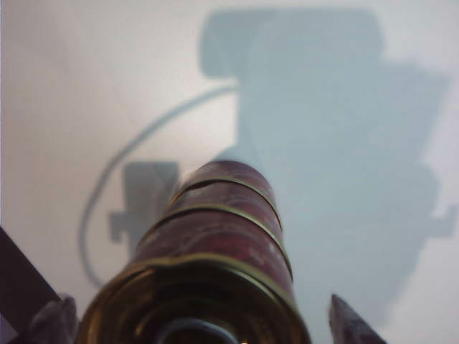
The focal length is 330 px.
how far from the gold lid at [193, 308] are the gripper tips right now The gold lid at [193, 308] is located 2.2 cm from the end effector's fingertips.
